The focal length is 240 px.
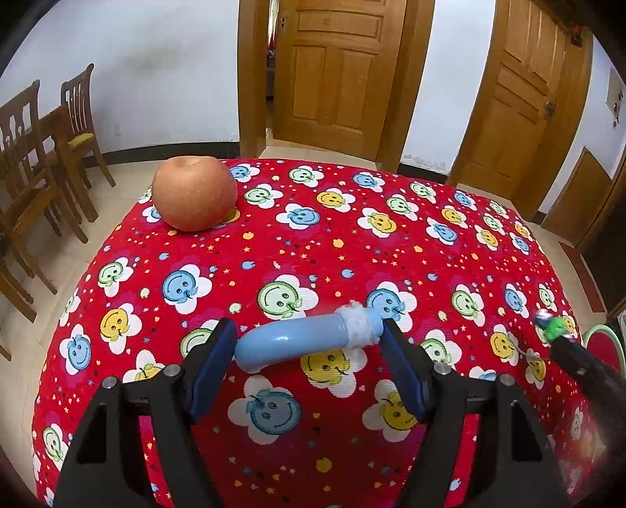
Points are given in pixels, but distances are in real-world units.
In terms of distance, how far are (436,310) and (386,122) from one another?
1.457m

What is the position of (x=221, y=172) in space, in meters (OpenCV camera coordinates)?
(-0.074, -0.072, 0.182)

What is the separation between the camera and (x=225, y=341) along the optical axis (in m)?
0.095

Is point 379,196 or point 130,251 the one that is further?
point 379,196

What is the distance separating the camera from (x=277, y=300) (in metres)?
0.156

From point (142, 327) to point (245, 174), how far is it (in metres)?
0.196

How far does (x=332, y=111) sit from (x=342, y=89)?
17.1 centimetres

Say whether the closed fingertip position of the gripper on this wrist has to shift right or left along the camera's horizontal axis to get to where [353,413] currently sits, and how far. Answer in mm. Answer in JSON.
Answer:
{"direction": "right", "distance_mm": 24}

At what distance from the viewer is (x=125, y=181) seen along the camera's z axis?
4.177 ft

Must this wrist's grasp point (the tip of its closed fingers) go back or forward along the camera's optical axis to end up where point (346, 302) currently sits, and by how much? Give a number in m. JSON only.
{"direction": "forward", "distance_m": 0.029}

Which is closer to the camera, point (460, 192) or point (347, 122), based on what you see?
point (460, 192)

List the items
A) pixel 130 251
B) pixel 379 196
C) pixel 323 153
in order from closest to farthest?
pixel 130 251 < pixel 379 196 < pixel 323 153

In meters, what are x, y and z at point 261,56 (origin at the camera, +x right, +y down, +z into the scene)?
(-0.278, -1.154, 0.982)

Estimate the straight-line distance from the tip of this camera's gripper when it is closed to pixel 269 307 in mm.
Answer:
34

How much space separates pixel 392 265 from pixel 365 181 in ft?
0.412

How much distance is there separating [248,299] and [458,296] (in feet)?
0.532

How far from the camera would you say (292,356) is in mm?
97

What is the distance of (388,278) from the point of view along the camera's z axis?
6.92 inches

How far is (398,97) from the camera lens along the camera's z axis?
1036 mm

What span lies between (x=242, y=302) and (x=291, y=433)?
8.8 centimetres

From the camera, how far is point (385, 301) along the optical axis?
0.531 feet

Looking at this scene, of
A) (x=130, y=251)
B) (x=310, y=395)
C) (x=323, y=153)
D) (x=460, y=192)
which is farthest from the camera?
(x=323, y=153)

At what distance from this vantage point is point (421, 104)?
0.999 meters

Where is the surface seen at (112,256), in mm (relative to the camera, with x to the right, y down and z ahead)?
(-178, -2, 163)

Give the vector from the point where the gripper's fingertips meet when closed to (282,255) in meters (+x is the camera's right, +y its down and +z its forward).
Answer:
(-0.021, -0.038, 0.052)

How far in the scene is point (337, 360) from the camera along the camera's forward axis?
13.2 cm

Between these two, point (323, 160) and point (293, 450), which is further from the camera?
point (323, 160)
